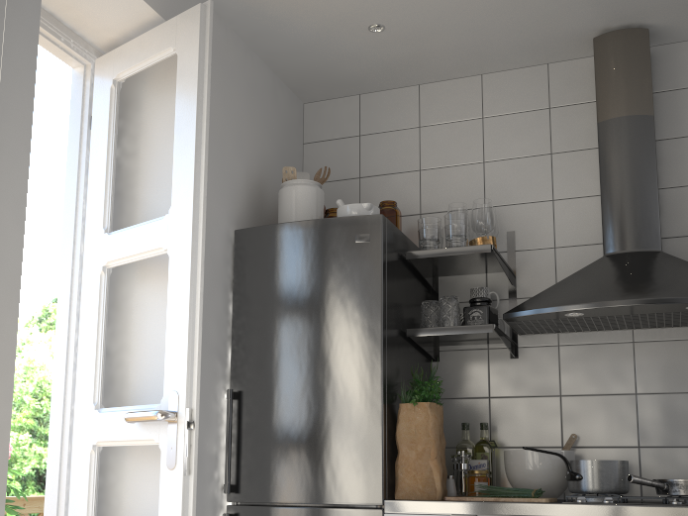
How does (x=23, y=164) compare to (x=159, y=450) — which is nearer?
(x=23, y=164)

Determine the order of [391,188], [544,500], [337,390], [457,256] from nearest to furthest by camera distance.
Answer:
[544,500], [337,390], [457,256], [391,188]

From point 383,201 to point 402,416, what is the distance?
96 centimetres

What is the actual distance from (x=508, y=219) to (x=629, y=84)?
2.17 ft

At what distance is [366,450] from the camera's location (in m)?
2.85

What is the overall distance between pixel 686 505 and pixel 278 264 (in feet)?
4.97

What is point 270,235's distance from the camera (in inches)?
124

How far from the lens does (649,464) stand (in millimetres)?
3160

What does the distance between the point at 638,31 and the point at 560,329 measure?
3.70ft

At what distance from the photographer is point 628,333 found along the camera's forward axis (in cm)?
330

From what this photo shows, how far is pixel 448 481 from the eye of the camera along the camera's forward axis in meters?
3.11

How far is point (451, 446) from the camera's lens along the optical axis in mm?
3417

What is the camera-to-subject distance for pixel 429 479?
9.32 feet

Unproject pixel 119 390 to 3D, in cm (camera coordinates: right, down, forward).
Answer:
(-73, 43, 279)

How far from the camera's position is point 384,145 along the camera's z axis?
383cm

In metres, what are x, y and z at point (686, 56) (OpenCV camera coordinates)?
(1.30, -0.76, 3.48)

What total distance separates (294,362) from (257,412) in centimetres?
22

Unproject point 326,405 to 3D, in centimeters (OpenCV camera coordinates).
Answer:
(-6, 50, 292)

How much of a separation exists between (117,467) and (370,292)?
39.8 inches

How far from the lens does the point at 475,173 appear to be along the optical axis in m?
3.66

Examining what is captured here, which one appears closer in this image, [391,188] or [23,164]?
[23,164]

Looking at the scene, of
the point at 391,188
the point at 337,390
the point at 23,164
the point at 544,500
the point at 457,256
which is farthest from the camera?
the point at 391,188

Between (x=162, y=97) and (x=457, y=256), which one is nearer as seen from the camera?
(x=162, y=97)
